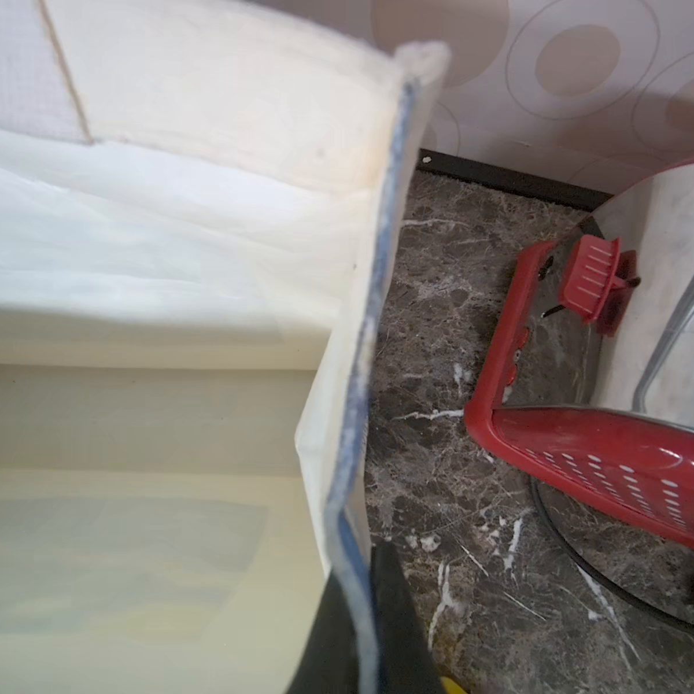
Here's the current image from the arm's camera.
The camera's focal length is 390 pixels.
Measure how far the toaster at (683, 481) is from the gripper's fingertips. In centimeters, please. Digits only.
16.2
